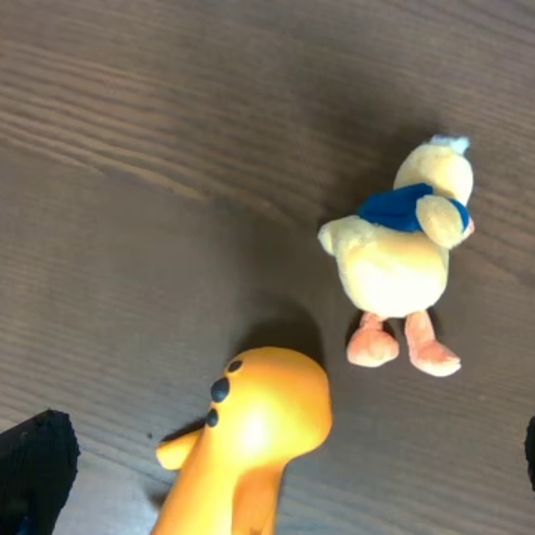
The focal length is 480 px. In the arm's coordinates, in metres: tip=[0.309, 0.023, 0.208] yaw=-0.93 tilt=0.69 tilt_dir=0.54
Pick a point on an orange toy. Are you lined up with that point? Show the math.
Orange toy: at (268, 425)
Going straight down, the gripper lands at: (267, 403)
Offset right in the picture ≈ 0.000 m
Offset up in the picture ≈ -0.011 m
Picture right, in the arm's axes = (cos(yaw), sin(yaw)) = (cos(-0.93), sin(-0.93)) = (0.598, -0.802)
Picture up, in the arm's axes = (-sin(yaw), cos(yaw)) = (0.802, 0.598)
Move = offset right · picture right + offset up · picture up = 0.000 · (0.598, -0.802) + (-0.011) · (0.802, 0.598) = (-0.009, -0.007) m
Goal = tip + move = (0.309, 0.023) + (-0.009, -0.007) = (0.300, 0.016) m
Length of the move = √((-0.009)² + (-0.007)²) = 0.011 m
Lined up (within 0.02 m)? 0.011 < 0.02, so yes
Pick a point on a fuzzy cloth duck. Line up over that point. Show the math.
Fuzzy cloth duck: at (390, 244)
Going straight down, the gripper lands at: (267, 403)
Offset right in the picture ≈ 0.065 m
Offset up in the picture ≈ 0.085 m
Picture right, in the arm's axes = (cos(yaw), sin(yaw)) = (cos(-0.93), sin(-0.93)) = (0.598, -0.802)
Picture up, in the arm's axes = (-sin(yaw), cos(yaw)) = (0.802, 0.598)
Move = offset right · picture right + offset up · picture up = 0.065 · (0.598, -0.802) + 0.085 · (0.802, 0.598) = (0.107, -0.001) m
Goal = tip + move = (0.309, 0.023) + (0.107, -0.001) = (0.416, 0.022) m
Length of the move = √(0.107² + (-0.001)²) = 0.107 m
Lined up already (within 0.02 m)? 0.107 ≥ 0.02, so no
